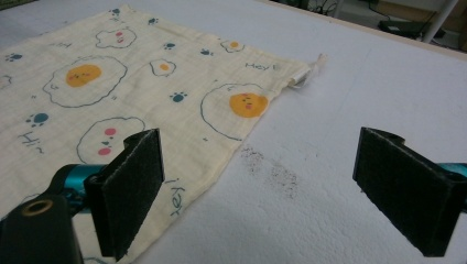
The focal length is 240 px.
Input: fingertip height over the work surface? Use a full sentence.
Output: The tool tip's height over the work surface is 6.0 cm.
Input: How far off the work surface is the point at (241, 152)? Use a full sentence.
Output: Relative to the work surface, the height of the point at (241, 152) is 0.0 cm.
